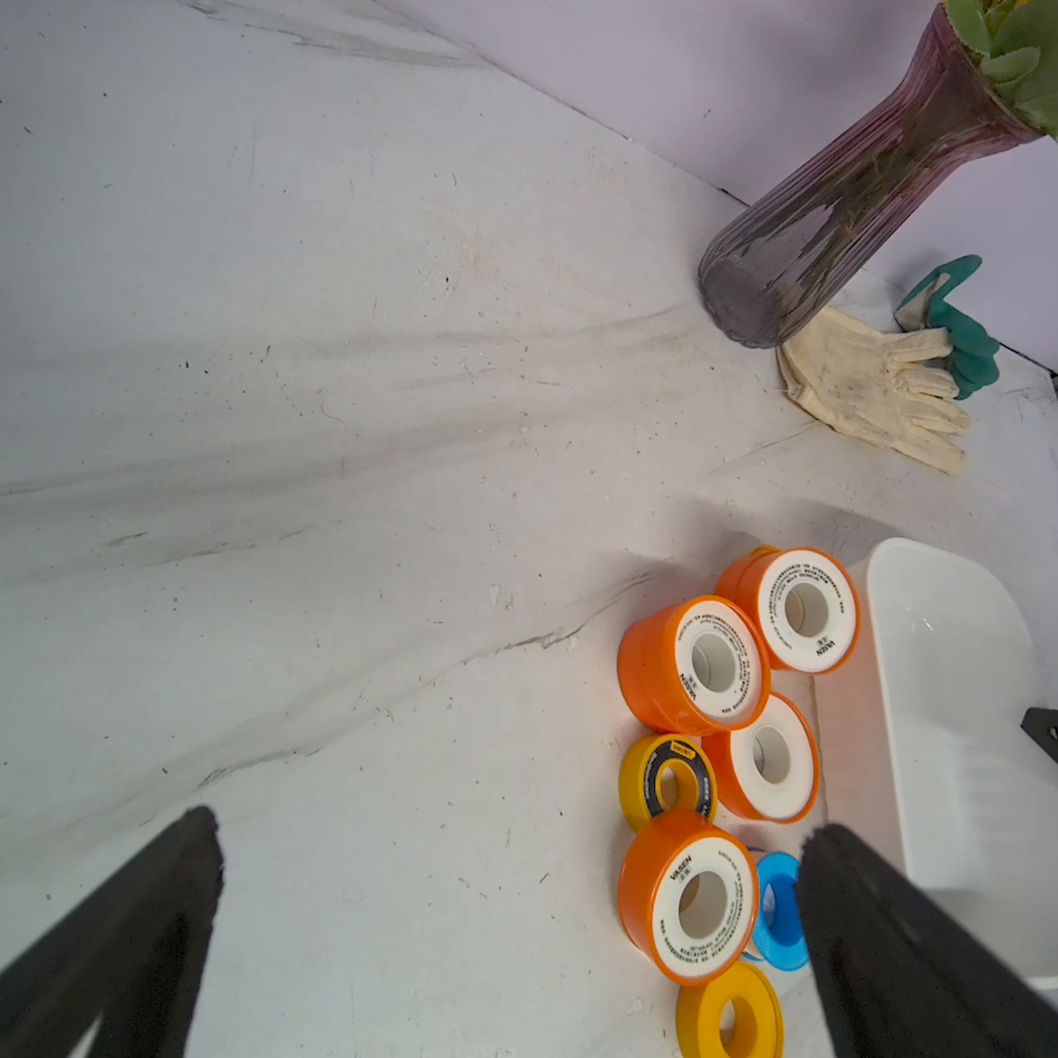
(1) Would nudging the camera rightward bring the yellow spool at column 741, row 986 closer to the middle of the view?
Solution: yes
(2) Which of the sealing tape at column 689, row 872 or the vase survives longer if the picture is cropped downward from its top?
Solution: the sealing tape
